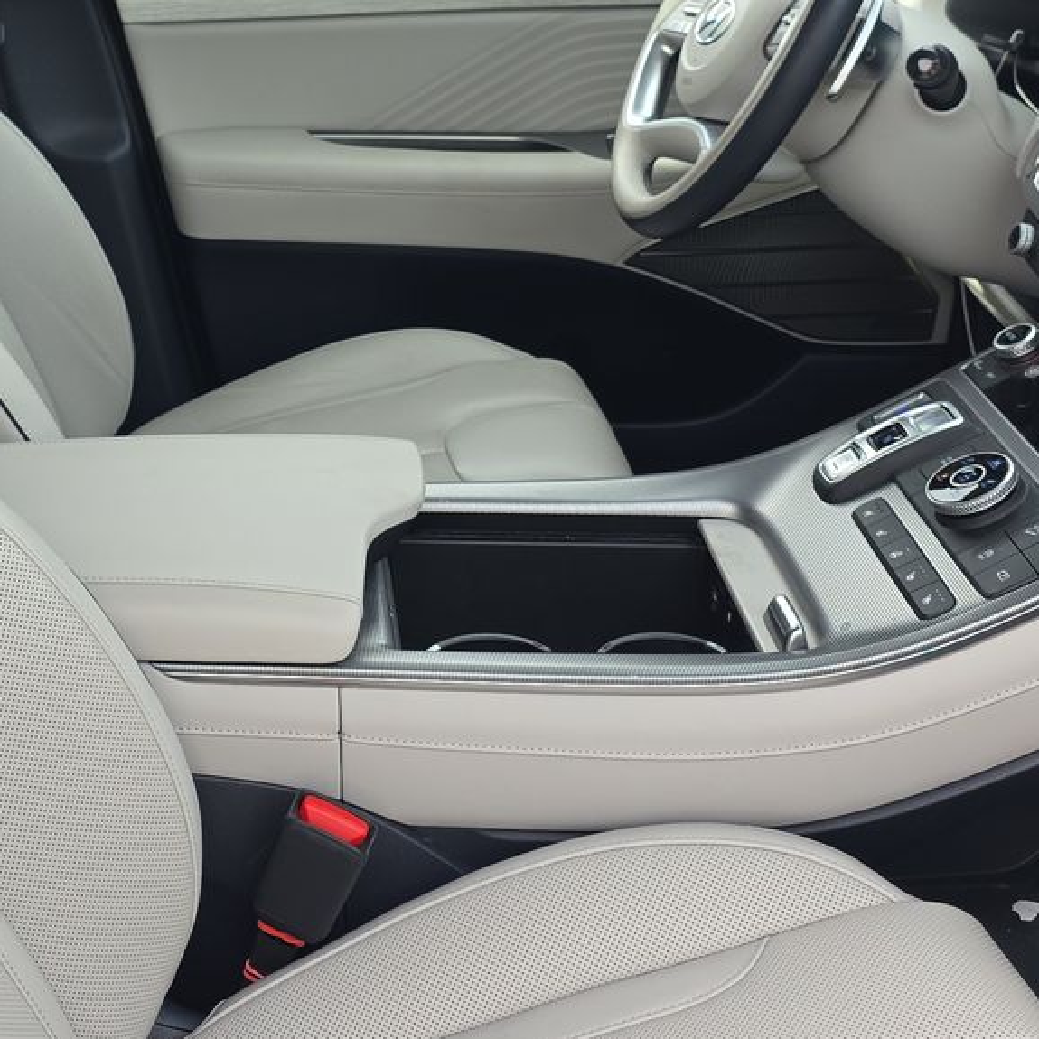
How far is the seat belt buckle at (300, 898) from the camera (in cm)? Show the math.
Endpoints: (330, 798), (252, 981)
Physical size ≈ 11.0 cm
Size in the image = √((330 − 252)² + (981 − 798)²) = 199 px
Focal length ≈ 1920 px
Depth = focal length × physical size / size in the image = 1920 × 11.0 / 199 = 106.1 cm
